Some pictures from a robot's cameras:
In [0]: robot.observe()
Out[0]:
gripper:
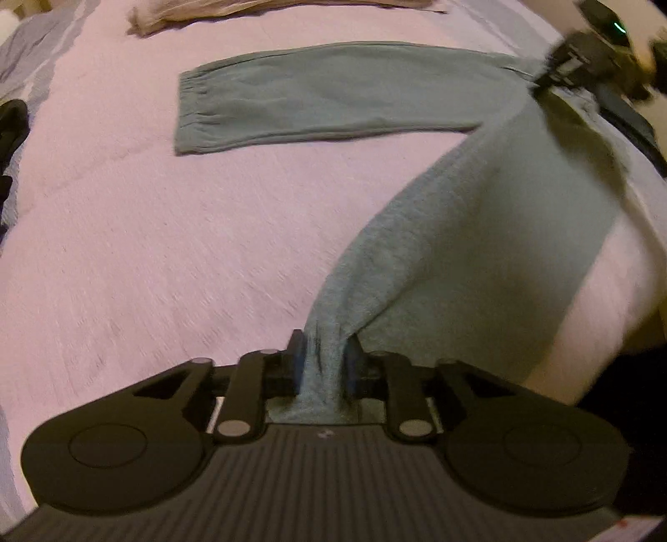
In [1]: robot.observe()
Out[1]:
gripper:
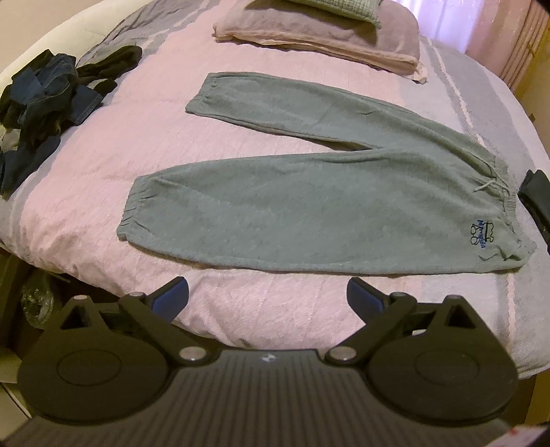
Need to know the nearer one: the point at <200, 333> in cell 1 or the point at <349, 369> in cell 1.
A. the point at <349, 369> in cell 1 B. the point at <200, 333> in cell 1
A
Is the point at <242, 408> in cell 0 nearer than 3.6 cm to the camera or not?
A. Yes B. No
B
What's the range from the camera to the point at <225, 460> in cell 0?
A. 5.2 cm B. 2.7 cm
A
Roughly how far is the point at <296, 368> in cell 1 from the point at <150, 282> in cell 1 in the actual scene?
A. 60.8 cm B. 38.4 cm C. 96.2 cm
B
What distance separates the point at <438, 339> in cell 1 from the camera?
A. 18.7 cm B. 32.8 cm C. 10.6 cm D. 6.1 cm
D
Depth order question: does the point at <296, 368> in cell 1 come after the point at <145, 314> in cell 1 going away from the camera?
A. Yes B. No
B
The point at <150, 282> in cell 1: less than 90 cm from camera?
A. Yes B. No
A
